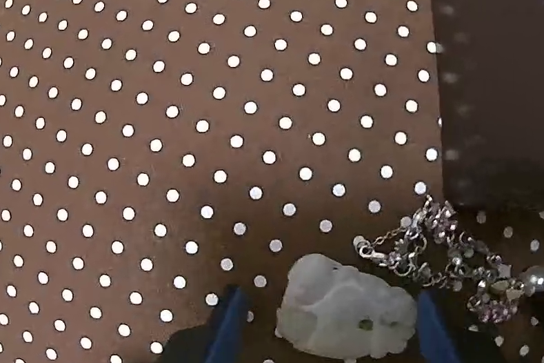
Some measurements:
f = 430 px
**If the pearl were pushed a little toward the right edge of the frame, would it get farther from the centre?**
Yes

**Packing a shelf left to right in the order shown in the photo, does the pale jade pendant go in before or after the pearl?**
Before

